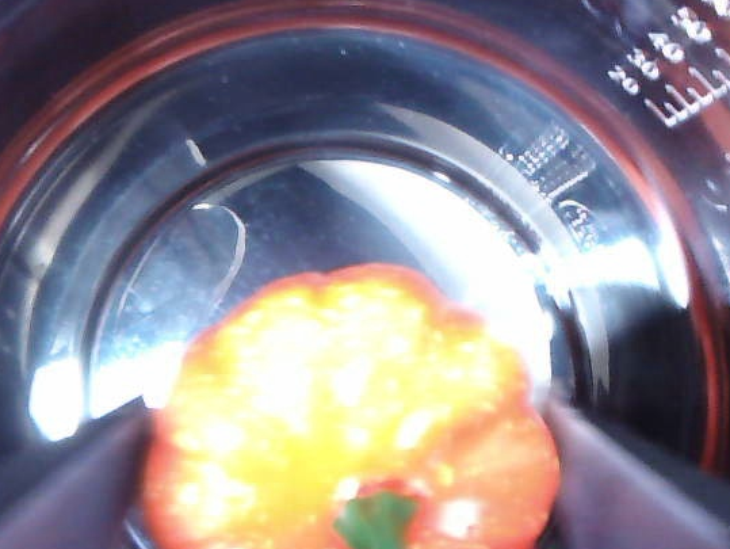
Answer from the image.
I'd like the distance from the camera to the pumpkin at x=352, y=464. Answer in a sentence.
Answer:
It's roughly 3.6 in from the lens.
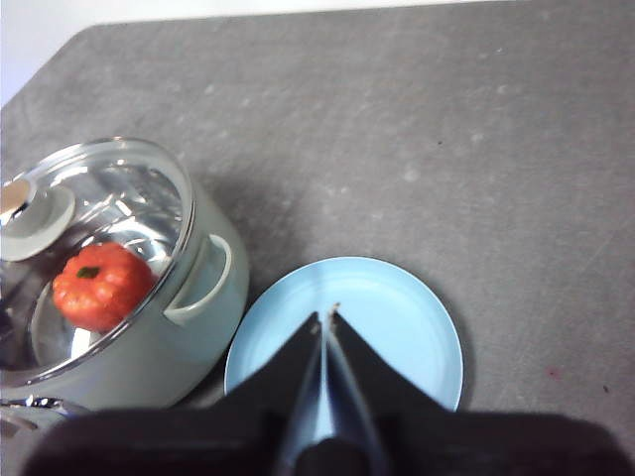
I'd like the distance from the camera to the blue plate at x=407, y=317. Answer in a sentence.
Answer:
It's roughly 15.7 in from the lens.
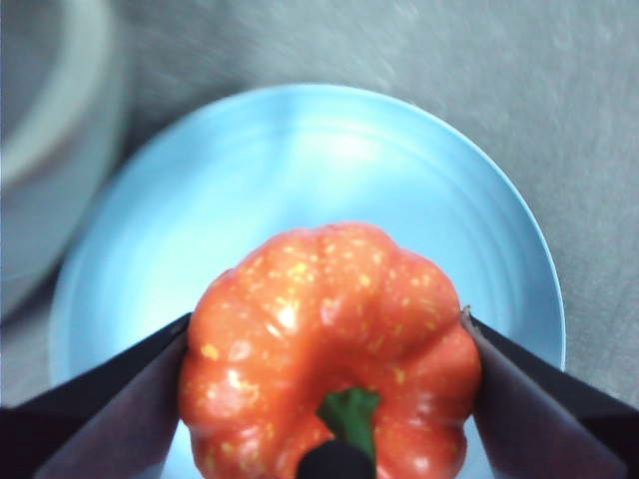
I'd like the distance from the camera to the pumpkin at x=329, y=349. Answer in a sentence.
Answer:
It's roughly 3.8 in from the lens.
